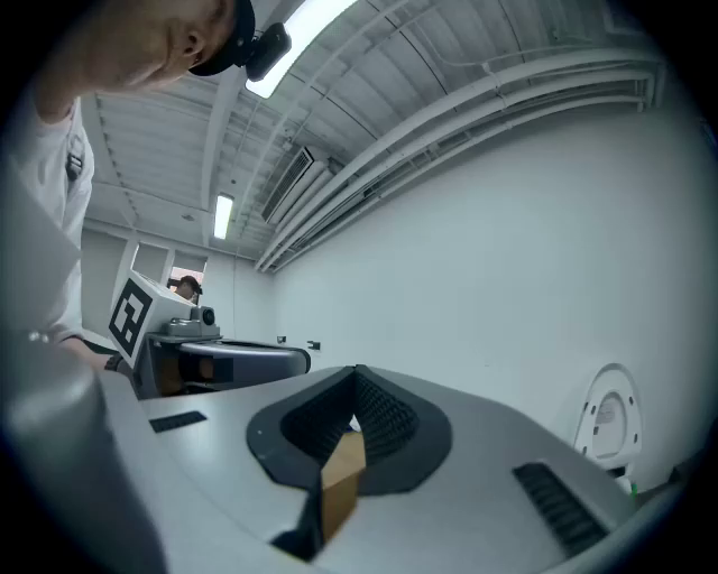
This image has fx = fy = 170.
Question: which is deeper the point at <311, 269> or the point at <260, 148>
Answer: the point at <311, 269>

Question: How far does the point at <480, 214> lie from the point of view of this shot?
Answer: about 93 cm

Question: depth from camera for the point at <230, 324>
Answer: about 292 cm

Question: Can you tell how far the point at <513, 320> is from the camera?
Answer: about 72 cm

